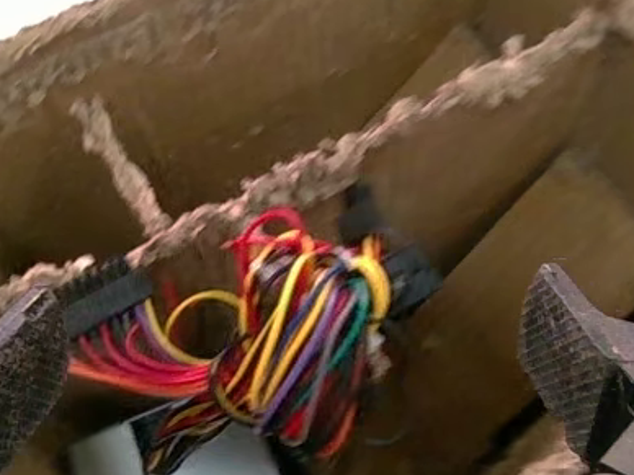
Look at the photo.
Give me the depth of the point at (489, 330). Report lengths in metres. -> 0.368 metres.
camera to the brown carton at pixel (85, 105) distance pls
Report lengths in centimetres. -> 26.0 centimetres.
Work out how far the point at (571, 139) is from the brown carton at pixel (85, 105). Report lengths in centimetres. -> 21.6 centimetres.
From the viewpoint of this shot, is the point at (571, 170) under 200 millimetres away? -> No.
